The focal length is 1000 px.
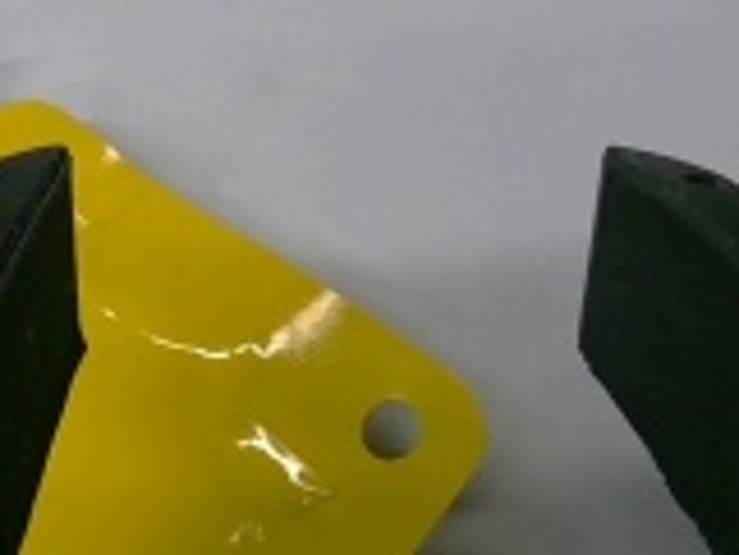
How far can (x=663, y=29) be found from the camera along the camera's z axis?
0.164 m

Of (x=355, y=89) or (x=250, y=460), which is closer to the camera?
(x=250, y=460)

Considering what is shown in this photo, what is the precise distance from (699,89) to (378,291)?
0.058 meters

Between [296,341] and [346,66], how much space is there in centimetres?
5.8

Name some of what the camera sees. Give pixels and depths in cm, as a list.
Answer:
- yellow pouch (195,479): 13.6 cm

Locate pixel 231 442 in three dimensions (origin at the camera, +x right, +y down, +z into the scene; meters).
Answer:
(-0.019, 0.022, 0.138)

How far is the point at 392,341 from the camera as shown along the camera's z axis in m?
0.140

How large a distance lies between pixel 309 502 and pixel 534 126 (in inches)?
2.72

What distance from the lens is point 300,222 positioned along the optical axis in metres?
0.162

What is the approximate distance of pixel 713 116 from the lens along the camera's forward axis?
153 mm

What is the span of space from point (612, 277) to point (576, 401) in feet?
0.139

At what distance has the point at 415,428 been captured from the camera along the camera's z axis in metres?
0.135

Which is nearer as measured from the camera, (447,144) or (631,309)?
(631,309)

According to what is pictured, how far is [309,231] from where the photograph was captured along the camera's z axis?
16.1 cm

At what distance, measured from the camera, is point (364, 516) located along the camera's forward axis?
0.130 metres

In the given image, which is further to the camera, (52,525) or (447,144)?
(447,144)

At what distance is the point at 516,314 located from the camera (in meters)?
0.146

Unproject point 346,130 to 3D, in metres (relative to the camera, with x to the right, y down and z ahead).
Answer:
(-0.004, -0.025, 0.170)
